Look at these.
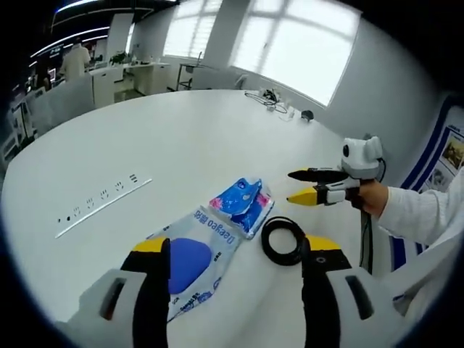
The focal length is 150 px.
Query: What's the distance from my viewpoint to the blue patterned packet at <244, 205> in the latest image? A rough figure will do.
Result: 12 inches.
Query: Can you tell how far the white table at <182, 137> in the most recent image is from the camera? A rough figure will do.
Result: 18 inches.
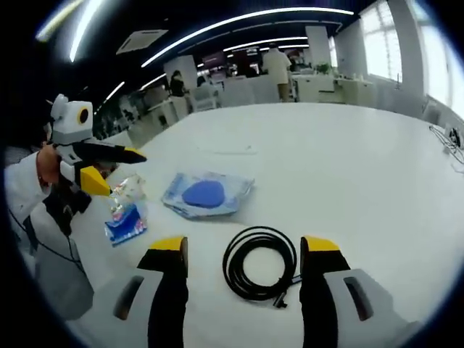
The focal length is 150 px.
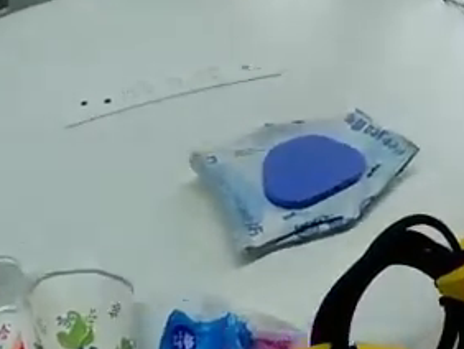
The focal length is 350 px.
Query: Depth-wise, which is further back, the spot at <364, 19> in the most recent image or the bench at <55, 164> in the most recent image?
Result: The spot at <364, 19> in the most recent image.
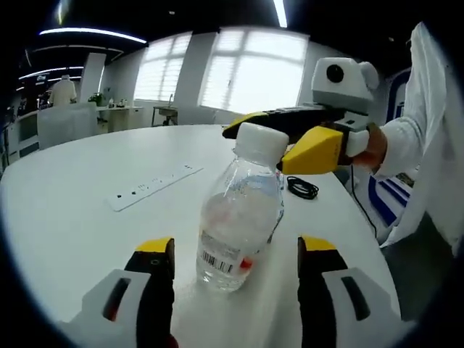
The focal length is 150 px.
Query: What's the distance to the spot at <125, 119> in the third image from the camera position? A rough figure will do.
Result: 15 inches.
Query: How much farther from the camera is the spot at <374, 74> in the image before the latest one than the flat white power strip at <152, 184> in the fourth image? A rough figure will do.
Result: 8 inches.
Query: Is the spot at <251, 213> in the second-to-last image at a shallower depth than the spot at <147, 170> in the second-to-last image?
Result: Yes.
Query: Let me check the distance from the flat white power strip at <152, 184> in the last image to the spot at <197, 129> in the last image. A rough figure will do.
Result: 35 inches.
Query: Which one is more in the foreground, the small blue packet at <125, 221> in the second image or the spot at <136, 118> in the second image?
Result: The small blue packet at <125, 221> in the second image.
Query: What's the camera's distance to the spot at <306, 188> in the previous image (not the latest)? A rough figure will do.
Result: 12 inches.
